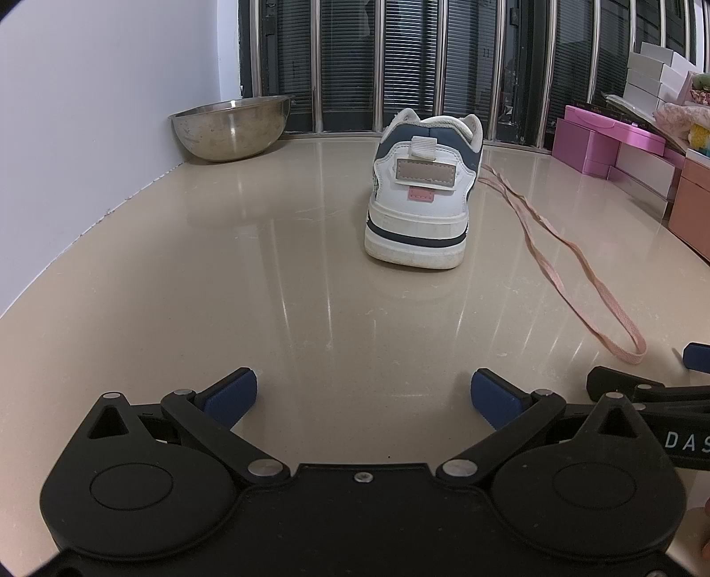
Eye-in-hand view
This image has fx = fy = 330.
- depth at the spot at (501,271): 0.24m
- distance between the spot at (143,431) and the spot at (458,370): 0.14m
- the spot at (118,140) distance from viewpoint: 0.35m
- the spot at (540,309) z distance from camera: 0.20m
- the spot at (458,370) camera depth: 0.16m
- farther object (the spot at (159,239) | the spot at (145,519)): the spot at (159,239)
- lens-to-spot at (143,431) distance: 0.06m
